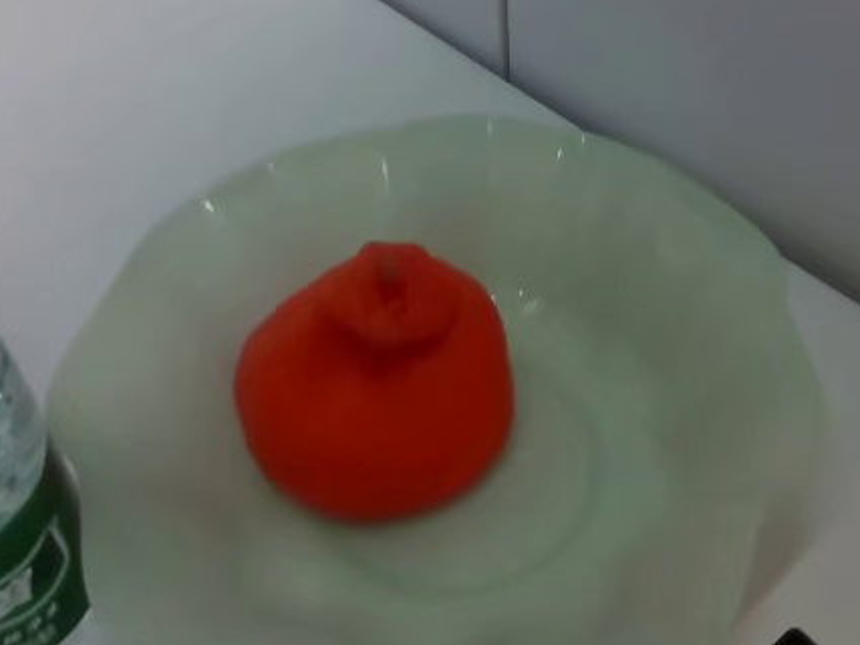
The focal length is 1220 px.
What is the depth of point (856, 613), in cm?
35.6
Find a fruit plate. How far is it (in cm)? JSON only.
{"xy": [599, 555], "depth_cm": 36.3}
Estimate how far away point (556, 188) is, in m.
0.420
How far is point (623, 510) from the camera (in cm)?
37.2
